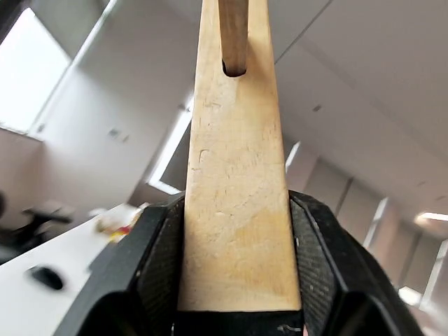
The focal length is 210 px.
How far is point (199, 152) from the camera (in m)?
0.089
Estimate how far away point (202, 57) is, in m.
0.103
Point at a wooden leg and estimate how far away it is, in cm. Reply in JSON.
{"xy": [236, 175], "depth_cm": 8.5}
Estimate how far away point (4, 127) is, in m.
1.396
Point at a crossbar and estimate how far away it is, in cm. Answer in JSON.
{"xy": [234, 35], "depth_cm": 8.4}
